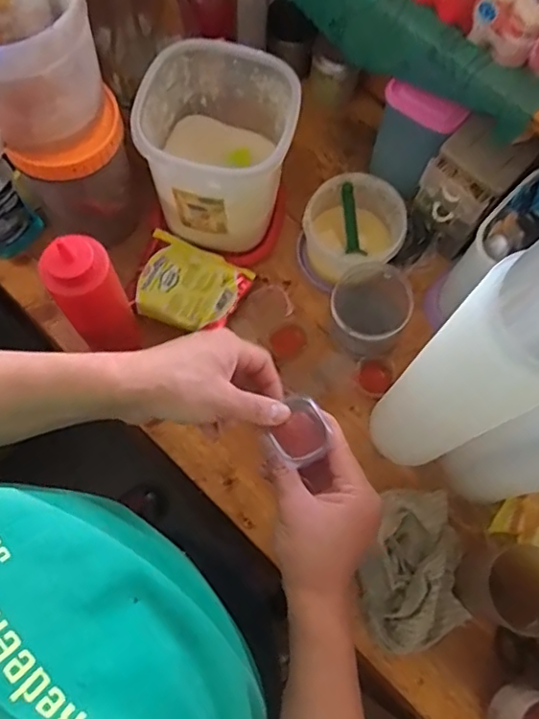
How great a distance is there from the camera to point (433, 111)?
2.107 feet

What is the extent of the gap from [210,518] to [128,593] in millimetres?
482

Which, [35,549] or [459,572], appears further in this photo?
[459,572]

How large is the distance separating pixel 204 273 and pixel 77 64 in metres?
0.27

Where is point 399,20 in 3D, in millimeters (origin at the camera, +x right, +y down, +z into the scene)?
(136, -355, 589)

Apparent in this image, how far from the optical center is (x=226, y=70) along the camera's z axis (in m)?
0.64

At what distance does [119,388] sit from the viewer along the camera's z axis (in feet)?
1.23

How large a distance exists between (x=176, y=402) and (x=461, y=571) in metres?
0.38

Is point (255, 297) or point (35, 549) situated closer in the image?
point (35, 549)

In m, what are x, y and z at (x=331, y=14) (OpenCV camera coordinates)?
(0.072, -0.403, 0.658)

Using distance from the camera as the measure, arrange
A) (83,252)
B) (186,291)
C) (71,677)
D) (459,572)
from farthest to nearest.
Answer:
(186,291), (459,572), (83,252), (71,677)

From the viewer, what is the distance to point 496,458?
57.5 centimetres

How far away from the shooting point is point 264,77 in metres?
0.63

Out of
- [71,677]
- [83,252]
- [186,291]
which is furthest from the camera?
[186,291]

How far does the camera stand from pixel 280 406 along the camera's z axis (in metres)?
0.44

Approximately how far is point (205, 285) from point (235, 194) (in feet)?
0.42

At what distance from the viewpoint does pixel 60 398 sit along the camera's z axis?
14.57 inches

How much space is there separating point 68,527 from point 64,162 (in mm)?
390

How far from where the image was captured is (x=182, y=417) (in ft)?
1.28

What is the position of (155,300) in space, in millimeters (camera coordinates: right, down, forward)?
(-140, -72, 691)

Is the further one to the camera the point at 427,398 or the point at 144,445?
the point at 144,445

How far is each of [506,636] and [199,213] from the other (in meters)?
0.57

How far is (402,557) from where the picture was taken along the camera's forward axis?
59.8 cm
